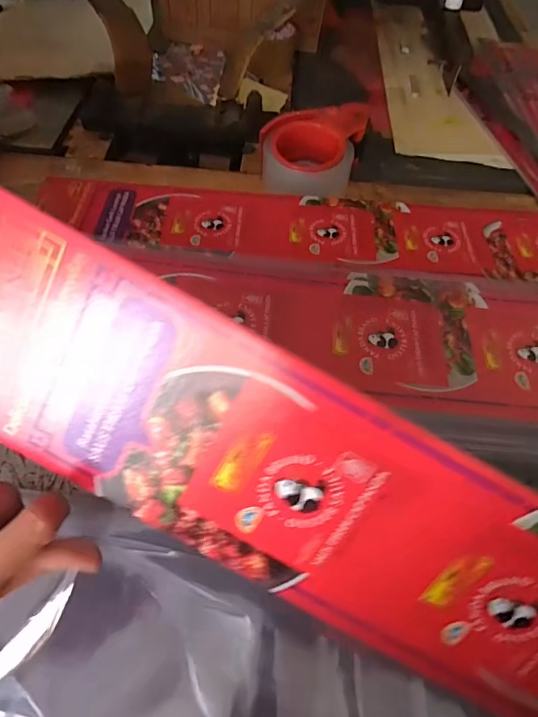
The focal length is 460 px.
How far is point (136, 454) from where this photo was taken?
0.665 feet

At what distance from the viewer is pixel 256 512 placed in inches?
7.97

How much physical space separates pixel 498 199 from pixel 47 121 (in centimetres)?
57.4

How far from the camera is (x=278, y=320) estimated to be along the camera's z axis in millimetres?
323

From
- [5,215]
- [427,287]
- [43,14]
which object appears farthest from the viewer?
[43,14]

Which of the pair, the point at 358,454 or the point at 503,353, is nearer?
the point at 358,454

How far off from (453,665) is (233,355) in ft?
0.586

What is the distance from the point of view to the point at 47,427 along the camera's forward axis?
8.03 inches

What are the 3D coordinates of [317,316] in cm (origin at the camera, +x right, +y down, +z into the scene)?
(3.5, -3.0, 32.7)

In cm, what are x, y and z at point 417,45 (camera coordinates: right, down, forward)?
(24.3, -51.2, 74.5)

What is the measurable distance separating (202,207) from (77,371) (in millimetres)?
281

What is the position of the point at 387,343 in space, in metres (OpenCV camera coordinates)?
(0.083, -0.011, 0.321)

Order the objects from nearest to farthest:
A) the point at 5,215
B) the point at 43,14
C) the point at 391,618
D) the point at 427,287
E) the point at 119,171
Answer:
the point at 5,215 → the point at 391,618 → the point at 427,287 → the point at 119,171 → the point at 43,14

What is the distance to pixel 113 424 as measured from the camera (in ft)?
0.654

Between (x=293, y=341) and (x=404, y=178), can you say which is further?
(x=404, y=178)

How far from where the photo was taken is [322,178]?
502 millimetres

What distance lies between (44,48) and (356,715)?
937mm

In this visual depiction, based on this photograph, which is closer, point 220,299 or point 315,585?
point 315,585

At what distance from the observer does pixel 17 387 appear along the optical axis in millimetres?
200

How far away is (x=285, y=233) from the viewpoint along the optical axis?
42.0 centimetres

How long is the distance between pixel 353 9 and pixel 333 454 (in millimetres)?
949

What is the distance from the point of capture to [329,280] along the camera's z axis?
348 mm

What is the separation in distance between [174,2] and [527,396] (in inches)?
29.03
